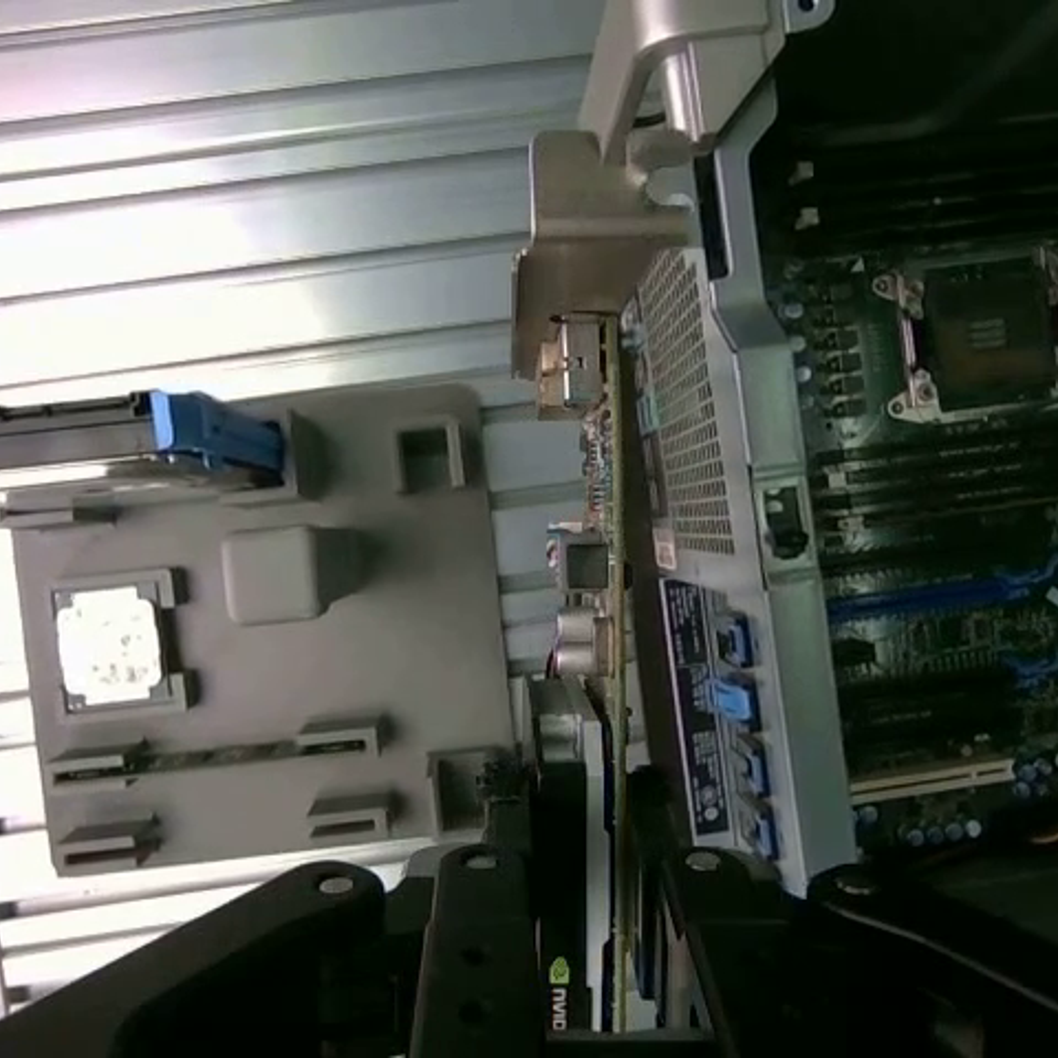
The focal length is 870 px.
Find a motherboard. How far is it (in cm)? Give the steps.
Pixel: (1001, 309)
Endpoints: (994, 132), (1034, 803)
Size in pixels = √((1034 - 994)² + (803 - 132)²) = 672 px
Physical size ≈ 30.9 cm
Depth = focal length · physical size / size in pixels = 870 · 30.9 / 672 = 40.0 cm
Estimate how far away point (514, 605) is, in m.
0.410
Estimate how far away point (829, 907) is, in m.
0.098
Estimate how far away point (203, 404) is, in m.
0.260
